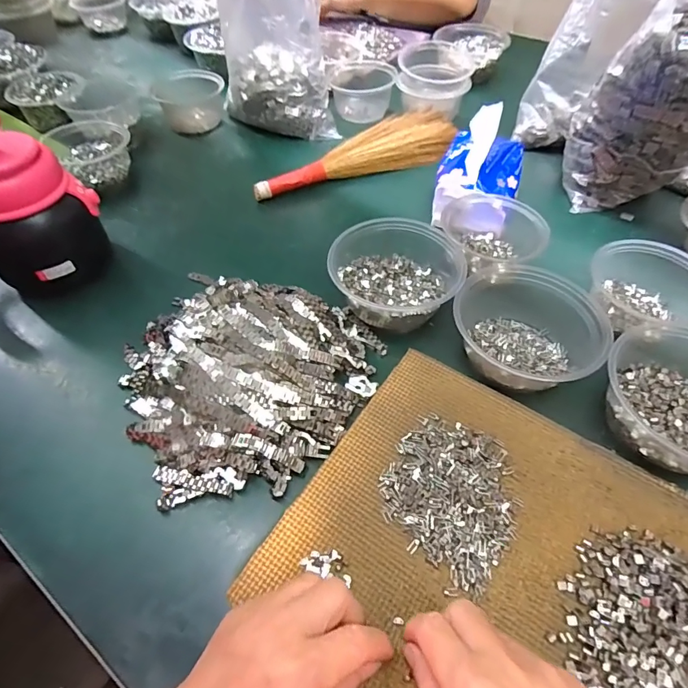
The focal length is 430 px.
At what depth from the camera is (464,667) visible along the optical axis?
221mm

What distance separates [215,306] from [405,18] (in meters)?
0.88

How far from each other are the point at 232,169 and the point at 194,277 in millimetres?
232

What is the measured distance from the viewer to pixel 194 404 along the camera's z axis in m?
0.35

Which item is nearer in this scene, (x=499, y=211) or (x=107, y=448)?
(x=107, y=448)

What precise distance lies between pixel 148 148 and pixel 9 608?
38.54 inches

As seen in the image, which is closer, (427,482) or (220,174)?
(427,482)

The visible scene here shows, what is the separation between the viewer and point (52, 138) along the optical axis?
599mm

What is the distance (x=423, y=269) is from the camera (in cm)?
48.8

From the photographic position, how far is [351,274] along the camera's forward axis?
1.574 feet

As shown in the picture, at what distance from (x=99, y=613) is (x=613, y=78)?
715 mm

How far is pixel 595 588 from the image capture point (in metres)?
0.30

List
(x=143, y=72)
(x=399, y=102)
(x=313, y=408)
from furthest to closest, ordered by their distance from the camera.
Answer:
(x=143, y=72) → (x=399, y=102) → (x=313, y=408)

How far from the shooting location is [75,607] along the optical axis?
0.31 metres

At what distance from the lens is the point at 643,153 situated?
52.1 cm

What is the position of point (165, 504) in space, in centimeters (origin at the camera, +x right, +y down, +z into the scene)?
(-14.1, 12.7, 34.3)

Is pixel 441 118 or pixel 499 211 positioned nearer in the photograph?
pixel 499 211

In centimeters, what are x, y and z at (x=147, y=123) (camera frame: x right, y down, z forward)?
(-32.5, -36.5, 71.9)

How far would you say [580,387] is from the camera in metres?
0.40

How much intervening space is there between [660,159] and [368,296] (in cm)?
39.5

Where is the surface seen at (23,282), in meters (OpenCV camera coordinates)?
(-0.339, -0.065, 0.459)

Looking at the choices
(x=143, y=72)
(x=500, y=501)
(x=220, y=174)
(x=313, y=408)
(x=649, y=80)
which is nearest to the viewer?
(x=500, y=501)

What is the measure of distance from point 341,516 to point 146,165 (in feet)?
1.98
